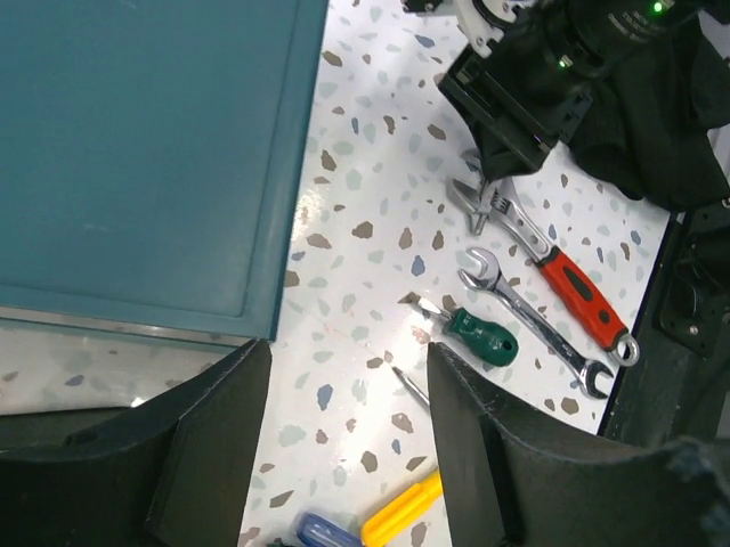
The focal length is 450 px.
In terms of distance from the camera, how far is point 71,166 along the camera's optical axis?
18.0 cm

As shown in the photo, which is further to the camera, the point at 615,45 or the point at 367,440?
the point at 367,440

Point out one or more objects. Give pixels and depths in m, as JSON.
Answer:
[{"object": "green screwdriver", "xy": [479, 333], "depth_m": 0.361}, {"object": "red-handled wrench", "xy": [582, 296], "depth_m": 0.411}]

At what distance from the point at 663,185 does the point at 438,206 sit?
240mm

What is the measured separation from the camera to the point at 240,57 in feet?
0.69

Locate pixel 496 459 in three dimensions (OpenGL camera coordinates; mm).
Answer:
(20, -30, -72)

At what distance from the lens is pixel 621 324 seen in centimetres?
41.6

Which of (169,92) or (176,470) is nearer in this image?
(176,470)

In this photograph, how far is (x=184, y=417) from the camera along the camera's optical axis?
83 mm

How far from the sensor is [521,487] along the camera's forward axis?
61mm

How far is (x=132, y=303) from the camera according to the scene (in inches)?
6.85

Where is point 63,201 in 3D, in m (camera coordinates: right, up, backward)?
(-0.124, 0.030, -0.176)

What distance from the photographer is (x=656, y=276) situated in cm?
46.0

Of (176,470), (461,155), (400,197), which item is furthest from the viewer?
(461,155)

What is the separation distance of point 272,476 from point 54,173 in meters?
0.24

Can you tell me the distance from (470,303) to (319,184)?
0.17 meters

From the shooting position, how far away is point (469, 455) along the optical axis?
90mm

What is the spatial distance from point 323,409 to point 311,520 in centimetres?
7.6
